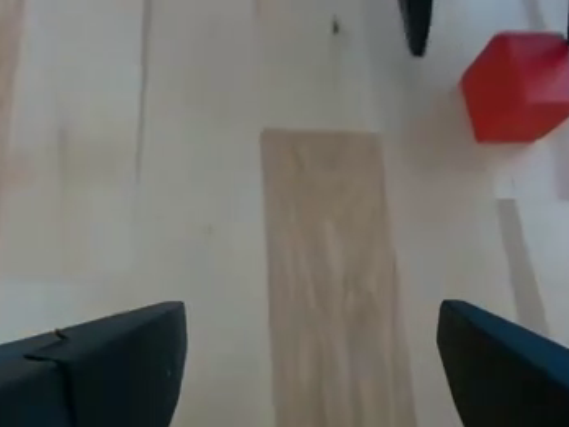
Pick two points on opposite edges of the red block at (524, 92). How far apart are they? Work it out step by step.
Physical size ~ 4.3 cm
Endpoints: (507, 33), (537, 138)
Size in pixels = sqrt((537 - 507)**2 + (138 - 33)**2) = 109 px
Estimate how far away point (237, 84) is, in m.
0.203
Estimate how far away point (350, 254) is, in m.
0.187
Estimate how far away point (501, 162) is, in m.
0.211
